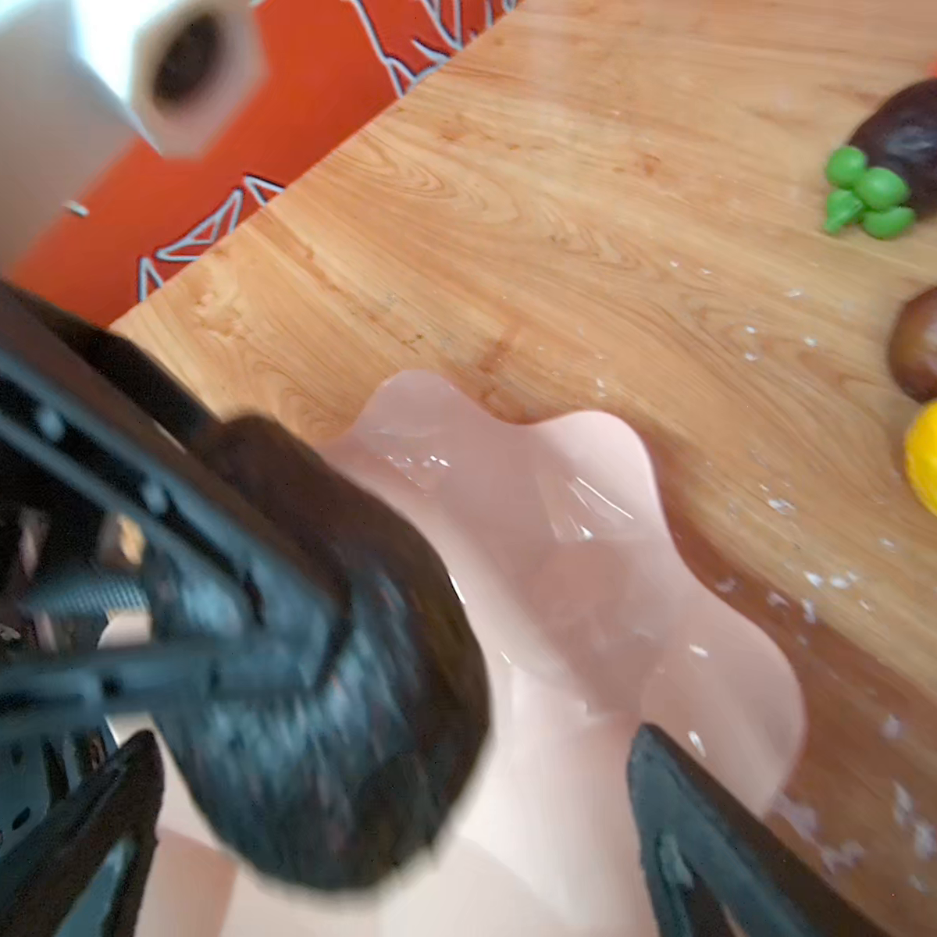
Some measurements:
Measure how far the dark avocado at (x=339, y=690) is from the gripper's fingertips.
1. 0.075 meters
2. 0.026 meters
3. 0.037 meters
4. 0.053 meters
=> 2. 0.026 meters
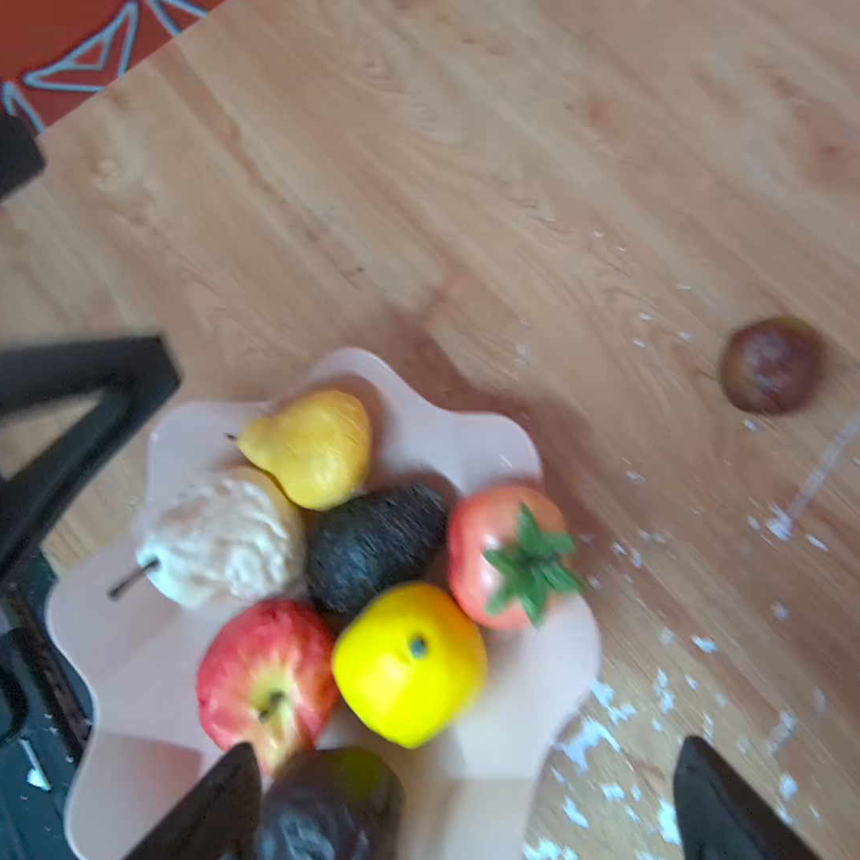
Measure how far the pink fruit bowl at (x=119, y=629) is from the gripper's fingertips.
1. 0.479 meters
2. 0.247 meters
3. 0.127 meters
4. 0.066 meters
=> 2. 0.247 meters
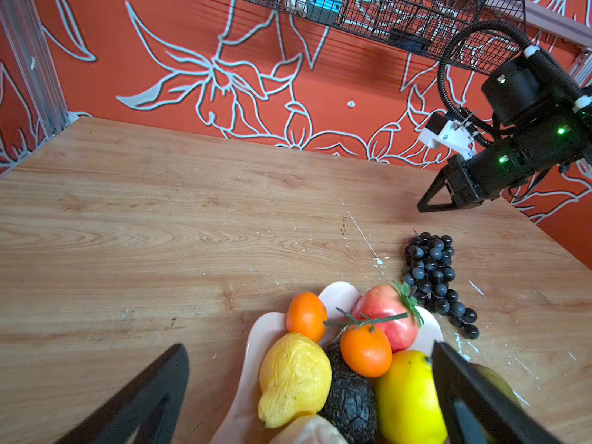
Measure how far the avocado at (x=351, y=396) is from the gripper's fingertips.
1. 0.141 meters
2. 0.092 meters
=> 1. 0.141 meters
